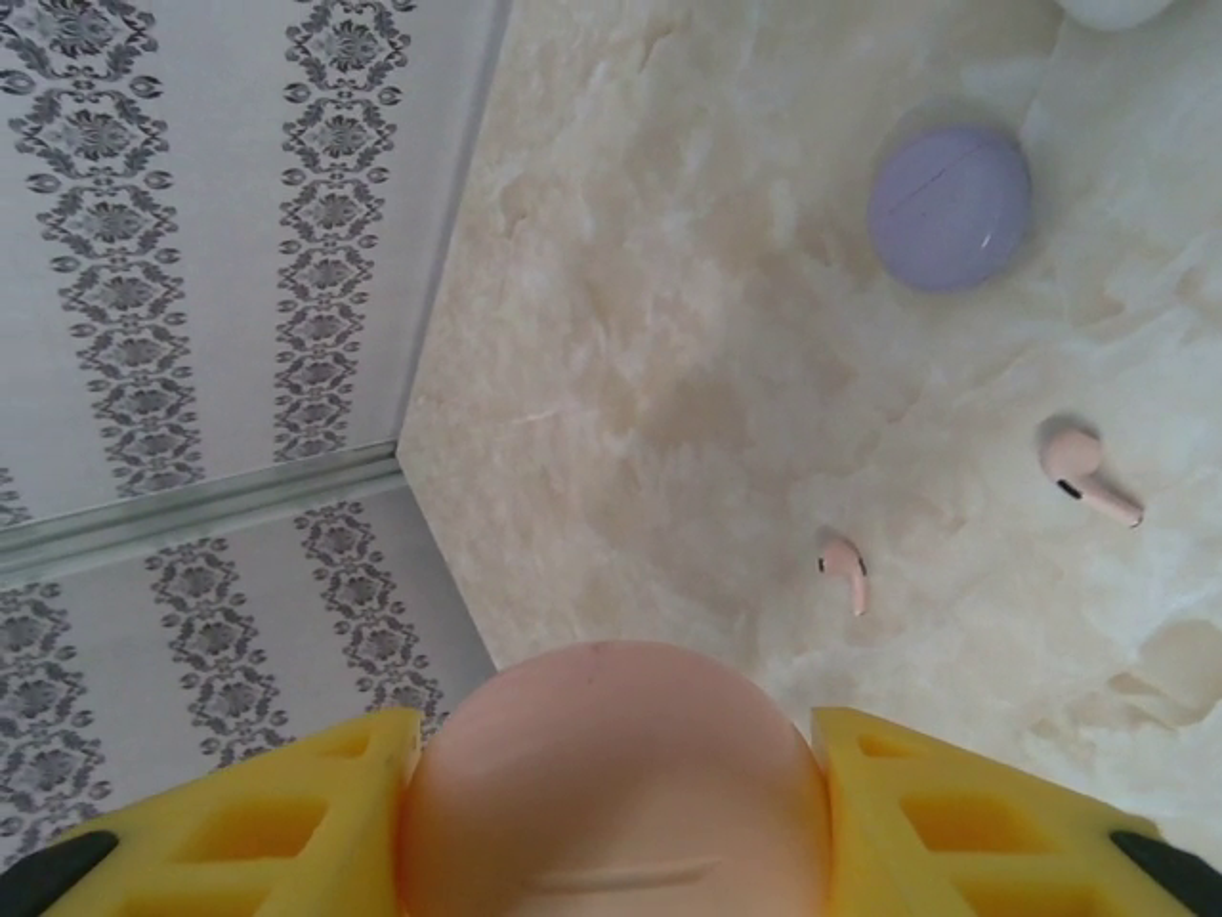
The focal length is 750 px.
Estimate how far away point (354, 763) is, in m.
0.076
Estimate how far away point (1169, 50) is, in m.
0.187
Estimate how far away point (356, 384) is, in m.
0.698
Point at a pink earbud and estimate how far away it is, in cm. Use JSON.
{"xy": [1072, 457], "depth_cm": 22.1}
